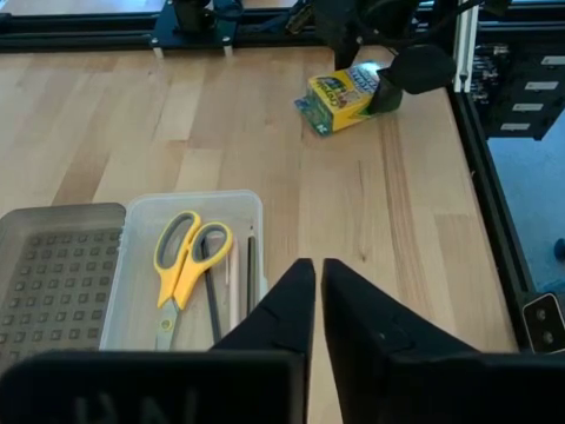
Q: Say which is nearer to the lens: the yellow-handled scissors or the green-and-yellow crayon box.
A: The nearer one is the yellow-handled scissors.
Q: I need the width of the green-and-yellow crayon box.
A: Probably around 9.5 centimeters.
